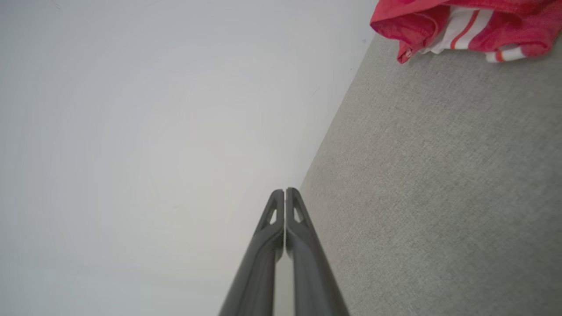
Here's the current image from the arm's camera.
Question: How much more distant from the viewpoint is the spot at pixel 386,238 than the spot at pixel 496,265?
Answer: 7.8cm.

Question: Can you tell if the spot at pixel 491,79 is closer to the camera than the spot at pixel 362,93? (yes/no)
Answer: Yes.

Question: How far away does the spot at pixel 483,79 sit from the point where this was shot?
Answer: 15.2cm.

